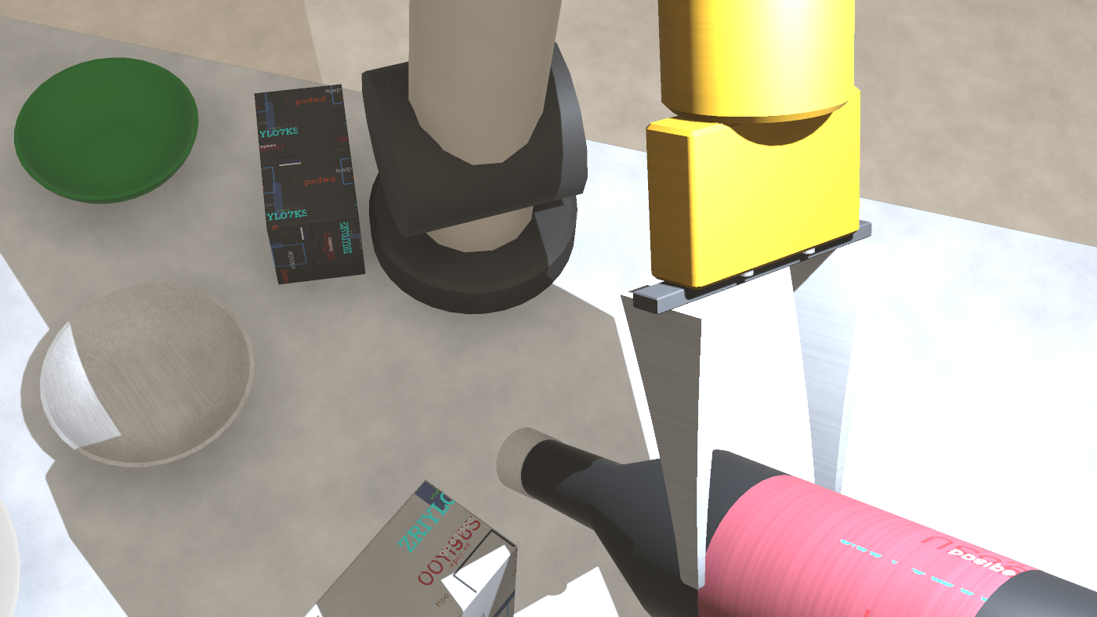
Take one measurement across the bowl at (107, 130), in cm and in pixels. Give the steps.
Real span ≈ 12.7 cm
Edges: (16, 153), (196, 108)
Span in the image = √((196 - 16)² + (153 - 108)²) = 186 px
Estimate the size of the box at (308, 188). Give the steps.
Real span ≈ 13.2 cm
Edges: (296, 89), (319, 279)
Span in the image = √((319 - 296)² + (279 - 89)²) = 191 px
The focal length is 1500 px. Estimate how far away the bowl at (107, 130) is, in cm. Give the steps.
Distance = focal length × real span / span in the image = 1500 × 12.7 / 186 = 102.4 cm
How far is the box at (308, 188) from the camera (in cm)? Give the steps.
Distance = focal length × real span / span in the image = 1500 × 13.2 / 191 = 103.7 cm
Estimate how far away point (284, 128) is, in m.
1.014
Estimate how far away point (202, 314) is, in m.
0.997
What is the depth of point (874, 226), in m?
1.077
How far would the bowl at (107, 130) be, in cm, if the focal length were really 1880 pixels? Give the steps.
Distance = focal length × real span / span in the image = 1880 × 12.7 / 186 = 128.4 cm
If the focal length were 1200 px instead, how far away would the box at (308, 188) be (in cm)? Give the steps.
Distance = focal length × real span / span in the image = 1200 × 13.2 / 191 = 82.9 cm
